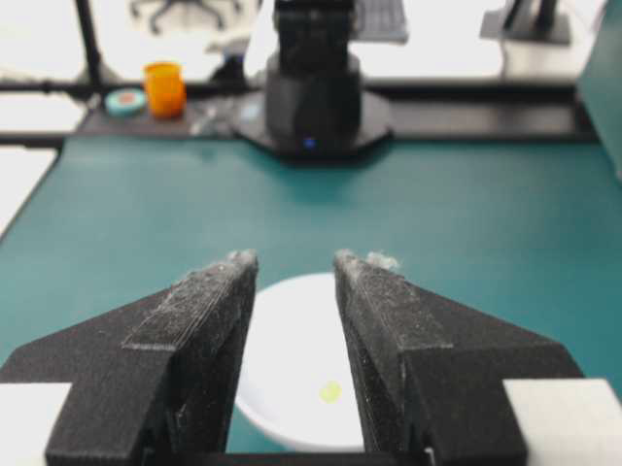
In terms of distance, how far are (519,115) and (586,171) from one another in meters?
0.158

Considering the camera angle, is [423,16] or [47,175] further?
[423,16]

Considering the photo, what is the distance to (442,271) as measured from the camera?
1.913 feet

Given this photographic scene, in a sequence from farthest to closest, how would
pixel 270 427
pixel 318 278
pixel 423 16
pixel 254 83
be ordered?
pixel 423 16 > pixel 254 83 > pixel 318 278 > pixel 270 427

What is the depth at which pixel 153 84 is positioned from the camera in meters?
0.827

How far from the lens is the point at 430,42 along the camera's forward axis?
3.679ft

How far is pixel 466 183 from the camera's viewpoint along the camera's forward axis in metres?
0.718

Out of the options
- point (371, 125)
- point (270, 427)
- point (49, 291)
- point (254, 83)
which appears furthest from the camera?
point (254, 83)

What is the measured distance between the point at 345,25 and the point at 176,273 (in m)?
0.333

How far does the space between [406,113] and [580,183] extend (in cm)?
25.4

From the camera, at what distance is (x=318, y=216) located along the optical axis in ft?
2.155

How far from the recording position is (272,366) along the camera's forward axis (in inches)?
18.00

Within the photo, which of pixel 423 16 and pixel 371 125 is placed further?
pixel 423 16

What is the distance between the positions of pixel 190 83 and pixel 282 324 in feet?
1.806

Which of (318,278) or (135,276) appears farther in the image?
(135,276)

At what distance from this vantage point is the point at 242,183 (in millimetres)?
708

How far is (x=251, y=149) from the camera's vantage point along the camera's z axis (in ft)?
2.553

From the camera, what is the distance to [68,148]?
77.5cm

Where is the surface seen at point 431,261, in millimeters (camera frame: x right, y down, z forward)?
(118, 18, 595)

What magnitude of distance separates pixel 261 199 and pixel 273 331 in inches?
9.50

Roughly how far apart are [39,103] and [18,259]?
1.343ft

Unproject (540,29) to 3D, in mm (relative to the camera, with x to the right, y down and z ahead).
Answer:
(441, -401, 1190)

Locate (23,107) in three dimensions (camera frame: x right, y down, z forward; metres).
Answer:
(-0.405, -0.193, 0.901)
